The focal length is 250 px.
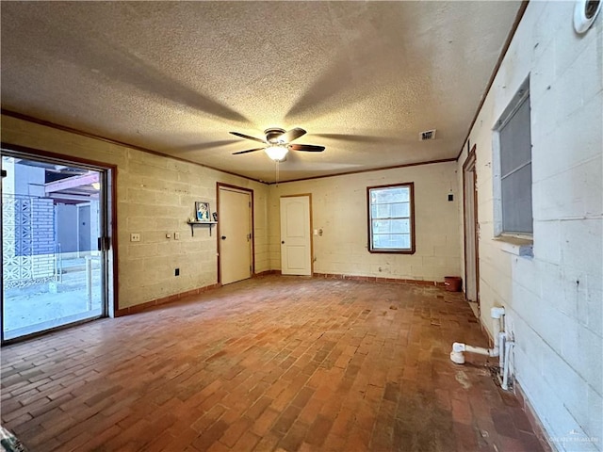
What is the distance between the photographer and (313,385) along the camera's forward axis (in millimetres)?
1837

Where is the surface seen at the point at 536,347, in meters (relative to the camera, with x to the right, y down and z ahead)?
(1.34, 0.69, 1.42)

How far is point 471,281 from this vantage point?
3.79 m

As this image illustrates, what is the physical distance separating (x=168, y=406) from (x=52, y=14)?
2486 mm

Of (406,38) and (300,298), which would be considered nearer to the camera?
(406,38)

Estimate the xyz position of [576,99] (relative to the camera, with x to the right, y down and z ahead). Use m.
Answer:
(1.13, -0.52, 1.03)

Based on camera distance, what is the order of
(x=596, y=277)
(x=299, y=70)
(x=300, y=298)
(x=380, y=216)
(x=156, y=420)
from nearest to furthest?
(x=596, y=277), (x=156, y=420), (x=299, y=70), (x=300, y=298), (x=380, y=216)

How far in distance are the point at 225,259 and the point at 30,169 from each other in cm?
317

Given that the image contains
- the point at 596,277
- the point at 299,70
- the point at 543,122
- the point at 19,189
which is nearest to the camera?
the point at 596,277

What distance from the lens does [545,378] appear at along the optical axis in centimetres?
131

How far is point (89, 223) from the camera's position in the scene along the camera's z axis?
3.50 meters

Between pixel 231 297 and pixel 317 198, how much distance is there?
3.00 m

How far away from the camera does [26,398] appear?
5.80 ft

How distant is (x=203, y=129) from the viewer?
3092mm

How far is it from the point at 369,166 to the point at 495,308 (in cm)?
366

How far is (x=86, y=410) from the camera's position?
1.64 m

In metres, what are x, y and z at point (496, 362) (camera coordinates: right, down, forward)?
(1.62, 1.14, 2.08)

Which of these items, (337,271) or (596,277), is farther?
(337,271)

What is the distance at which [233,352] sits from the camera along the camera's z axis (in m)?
2.36

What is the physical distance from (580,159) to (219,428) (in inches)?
87.1

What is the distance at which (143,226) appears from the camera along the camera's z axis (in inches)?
150

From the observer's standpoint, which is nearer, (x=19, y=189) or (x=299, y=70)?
(x=299, y=70)

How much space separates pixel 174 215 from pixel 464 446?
445 centimetres
